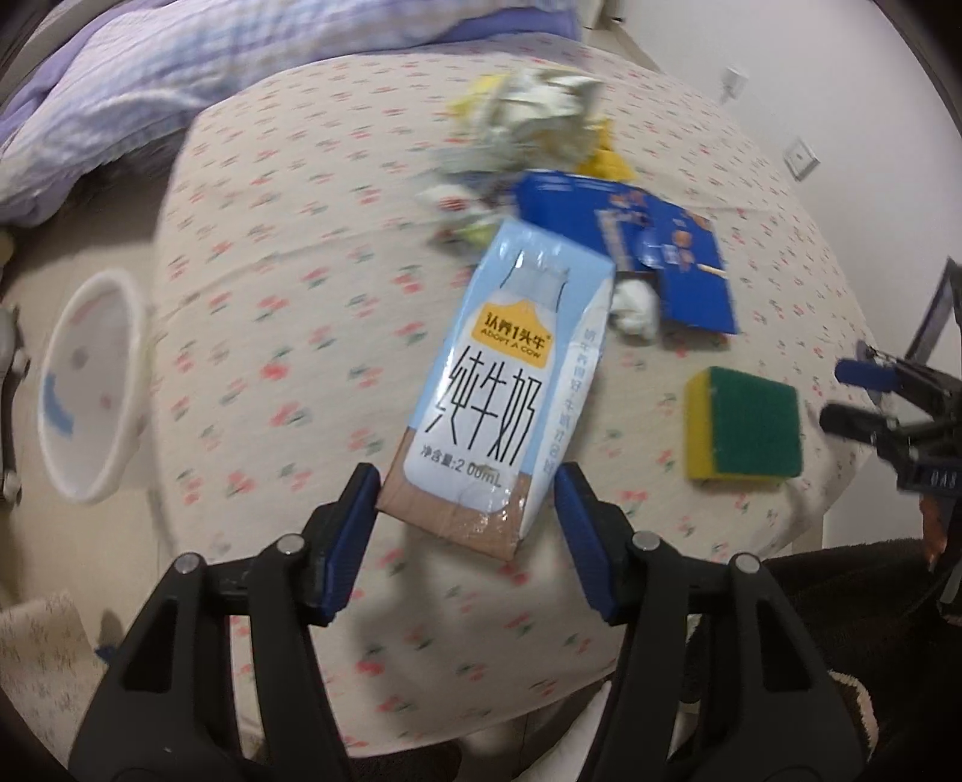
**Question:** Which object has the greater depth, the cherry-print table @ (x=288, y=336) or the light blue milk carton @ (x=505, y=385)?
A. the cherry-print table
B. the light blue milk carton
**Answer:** A

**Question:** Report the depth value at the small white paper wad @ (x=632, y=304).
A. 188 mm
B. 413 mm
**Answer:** A

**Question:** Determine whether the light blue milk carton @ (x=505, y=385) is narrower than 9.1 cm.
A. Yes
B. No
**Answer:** A

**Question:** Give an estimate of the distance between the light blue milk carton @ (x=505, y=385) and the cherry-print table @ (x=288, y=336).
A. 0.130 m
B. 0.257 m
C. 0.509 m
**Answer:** A

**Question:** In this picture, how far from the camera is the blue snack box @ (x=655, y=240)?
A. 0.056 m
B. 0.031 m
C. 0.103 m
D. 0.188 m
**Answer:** D

